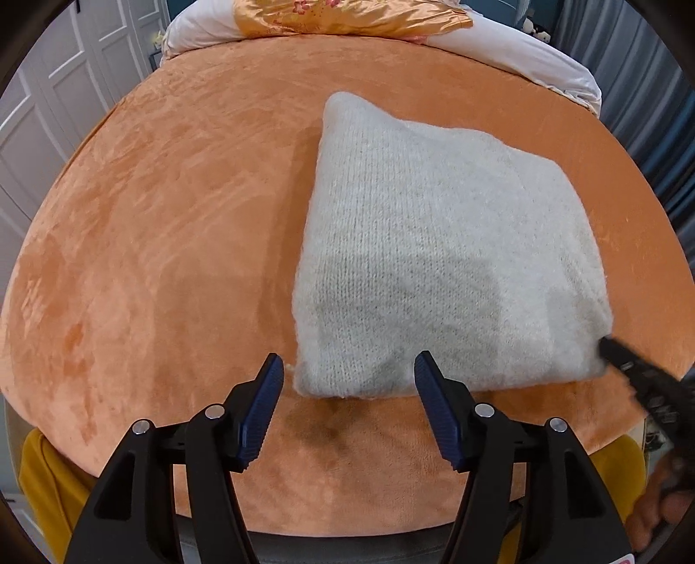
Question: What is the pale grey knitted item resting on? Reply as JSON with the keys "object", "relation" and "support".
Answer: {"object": "pale grey knitted item", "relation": "on", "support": "orange plush bed cover"}

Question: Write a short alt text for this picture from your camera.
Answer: Black gripper fingers reach toward a folded knitted item lying on a bed.

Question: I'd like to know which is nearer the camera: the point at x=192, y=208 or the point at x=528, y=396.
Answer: the point at x=528, y=396

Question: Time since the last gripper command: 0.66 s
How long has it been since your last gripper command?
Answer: 0.66 s

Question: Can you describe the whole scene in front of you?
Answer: A pale grey knitted item lies folded on a bed with an orange plush cover, and pillows are at the far end. Black gripper fingers show at the bottom of the view, with another gripper and part of a hand at the right. White panelled doors stand on the left and blue-grey curtains hang on the right.

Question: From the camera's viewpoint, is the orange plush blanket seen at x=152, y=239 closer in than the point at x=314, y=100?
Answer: yes

